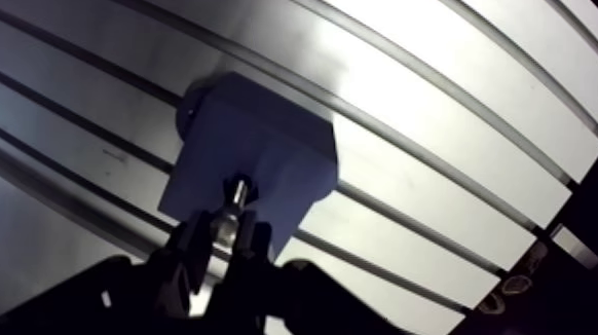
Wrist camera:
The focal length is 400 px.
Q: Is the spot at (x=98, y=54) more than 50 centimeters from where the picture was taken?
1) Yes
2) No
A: 2) No
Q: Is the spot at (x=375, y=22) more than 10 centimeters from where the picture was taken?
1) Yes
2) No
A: 1) Yes
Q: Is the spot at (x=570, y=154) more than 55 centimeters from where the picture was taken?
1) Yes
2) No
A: 2) No
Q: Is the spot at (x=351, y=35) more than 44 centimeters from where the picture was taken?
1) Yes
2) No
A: 2) No
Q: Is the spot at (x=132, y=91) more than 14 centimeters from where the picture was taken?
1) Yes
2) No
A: 1) Yes
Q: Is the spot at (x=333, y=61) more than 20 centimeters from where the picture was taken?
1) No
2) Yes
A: 2) Yes
